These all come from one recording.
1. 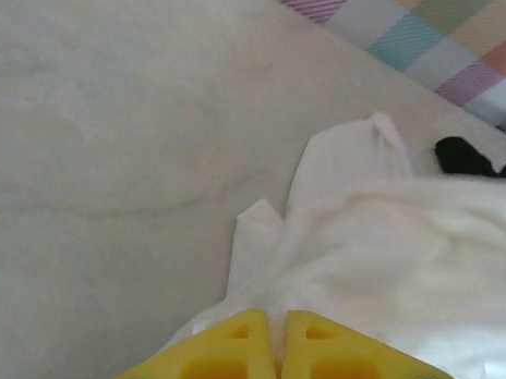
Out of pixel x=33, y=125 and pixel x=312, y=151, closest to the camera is pixel x=33, y=125.
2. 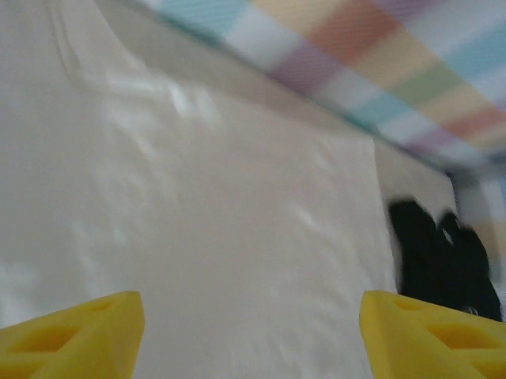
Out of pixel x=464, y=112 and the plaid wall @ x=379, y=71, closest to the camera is the plaid wall @ x=379, y=71.
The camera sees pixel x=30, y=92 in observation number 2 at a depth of 27.8 cm.
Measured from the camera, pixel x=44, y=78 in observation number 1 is 32.5 cm away.
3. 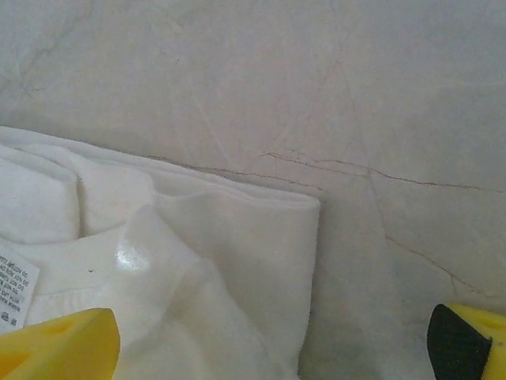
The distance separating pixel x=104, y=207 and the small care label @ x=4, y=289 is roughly 5.5 cm.
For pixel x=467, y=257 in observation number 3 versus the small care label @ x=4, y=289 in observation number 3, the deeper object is the small care label @ x=4, y=289 in observation number 3.
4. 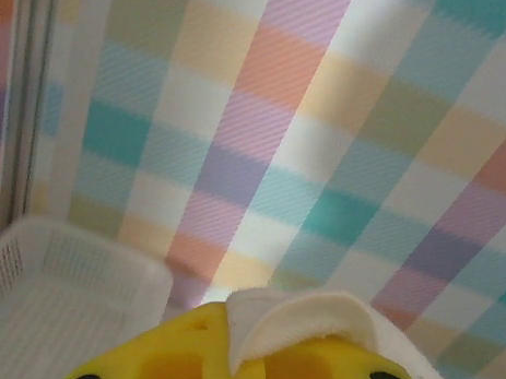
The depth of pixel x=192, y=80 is 54.2 cm.
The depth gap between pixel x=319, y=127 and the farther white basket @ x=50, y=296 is 11.5 cm.
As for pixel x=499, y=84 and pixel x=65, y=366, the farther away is pixel x=65, y=366.
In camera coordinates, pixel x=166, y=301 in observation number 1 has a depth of 30.8 cm.
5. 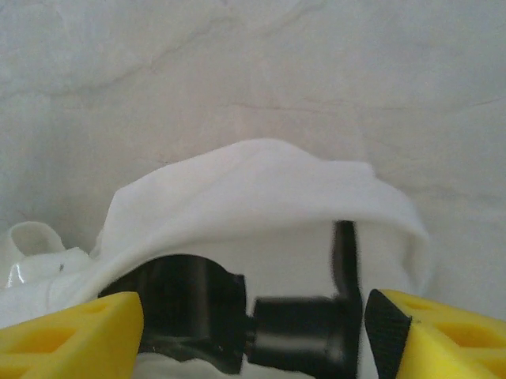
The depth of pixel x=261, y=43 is 19.0 cm.
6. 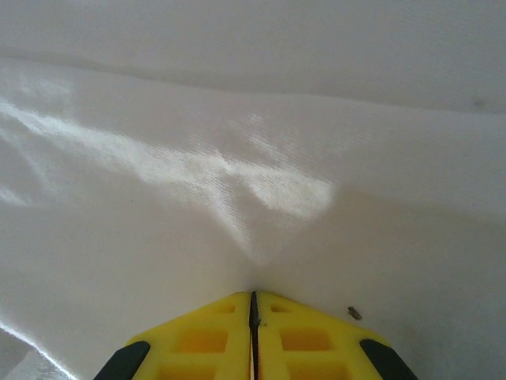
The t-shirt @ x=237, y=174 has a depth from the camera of 8.7 cm.
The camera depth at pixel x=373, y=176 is 7.3 cm.
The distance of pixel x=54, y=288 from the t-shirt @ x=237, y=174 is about 10.5 cm.
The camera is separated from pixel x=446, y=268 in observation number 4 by 69.0 cm.
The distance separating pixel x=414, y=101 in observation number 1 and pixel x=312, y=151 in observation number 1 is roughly 27.9 cm.
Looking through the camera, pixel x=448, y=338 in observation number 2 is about 7.3 cm away.
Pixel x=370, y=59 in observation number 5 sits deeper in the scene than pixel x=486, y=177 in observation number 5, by 2.5 cm.
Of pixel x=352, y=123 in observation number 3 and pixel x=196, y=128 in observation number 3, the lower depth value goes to pixel x=352, y=123 in observation number 3.
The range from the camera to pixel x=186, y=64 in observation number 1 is 41.0 cm.
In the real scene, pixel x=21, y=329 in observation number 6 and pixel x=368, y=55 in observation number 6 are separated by 18.3 cm, point to point.
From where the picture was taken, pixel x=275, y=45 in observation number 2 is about 42.0 cm away.
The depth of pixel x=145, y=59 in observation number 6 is 9.1 cm.
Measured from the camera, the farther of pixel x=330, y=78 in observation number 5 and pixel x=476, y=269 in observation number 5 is pixel x=330, y=78 in observation number 5.
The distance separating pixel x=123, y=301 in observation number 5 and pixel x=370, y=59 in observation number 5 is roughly 16.2 cm.
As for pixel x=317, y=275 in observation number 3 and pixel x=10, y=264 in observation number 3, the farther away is pixel x=10, y=264 in observation number 3.
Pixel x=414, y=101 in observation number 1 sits 64.7 cm from the camera.
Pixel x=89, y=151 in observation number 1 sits 32.1 cm from the camera.
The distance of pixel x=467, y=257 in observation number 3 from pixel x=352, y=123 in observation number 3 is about 4.3 cm.
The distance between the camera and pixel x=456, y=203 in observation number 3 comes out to 8.6 cm.
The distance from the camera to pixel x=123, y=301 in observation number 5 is 8.3 cm.
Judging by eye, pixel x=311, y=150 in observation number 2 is 47.6 cm from the camera.
